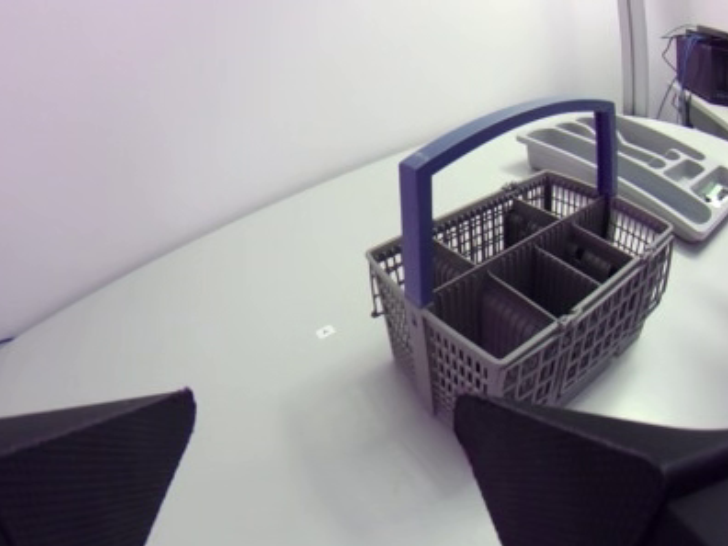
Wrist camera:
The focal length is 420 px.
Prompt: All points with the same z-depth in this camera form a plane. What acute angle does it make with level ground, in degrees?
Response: 55

